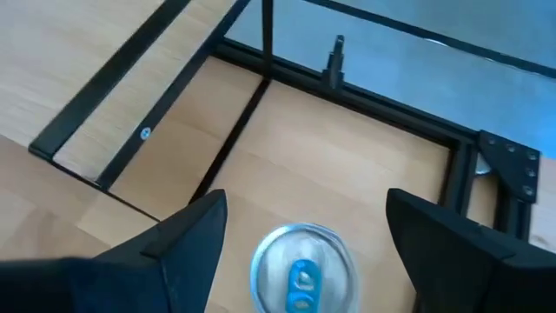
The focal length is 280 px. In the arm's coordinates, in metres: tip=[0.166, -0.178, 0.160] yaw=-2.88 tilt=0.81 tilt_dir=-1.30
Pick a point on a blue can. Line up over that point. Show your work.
Blue can: pixel (301, 267)
Where the gripper would land: (299, 226)
Gap right in the image: about 0.000 m
Gap up in the image: about -0.020 m
Image right, in the arm's axes = (cos(yaw), sin(yaw)) = (cos(-2.88), sin(-2.88)) = (-0.966, -0.259)
Image up, in the arm's axes = (-sin(yaw), cos(yaw)) = (0.259, -0.966)
Move = gap right * image right + gap up * image up = 0.000 * (-0.966, -0.259) + (-0.020) * (0.259, -0.966) = (-0.005, 0.019) m
Goal = tip + move = (0.166, -0.178) + (-0.005, 0.019) = (0.161, -0.159) m
Distance to move = sqrt((-0.005)^2 + 0.019^2) = 0.01965 m
Lined up already (within 0.02 m)? 0.01965 < 0.02, so yes
